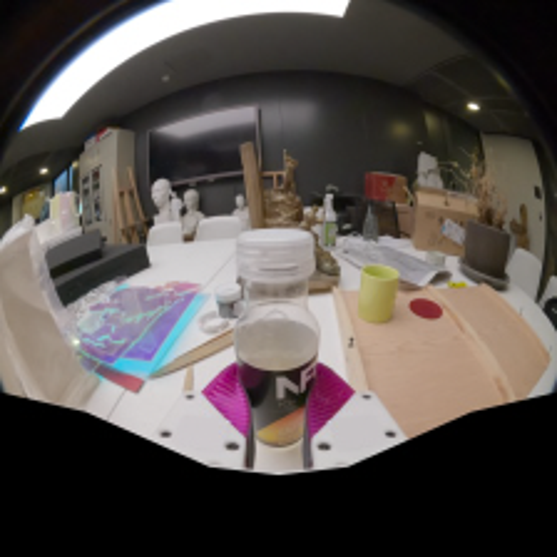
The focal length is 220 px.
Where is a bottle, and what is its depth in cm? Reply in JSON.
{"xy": [274, 334], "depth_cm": 9.6}
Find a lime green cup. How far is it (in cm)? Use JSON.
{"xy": [379, 282], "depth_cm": 35.9}
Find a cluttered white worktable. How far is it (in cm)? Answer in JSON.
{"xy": [207, 264], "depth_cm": 78.7}
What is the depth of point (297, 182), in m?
2.308
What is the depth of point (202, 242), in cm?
115.5
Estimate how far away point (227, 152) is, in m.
2.132
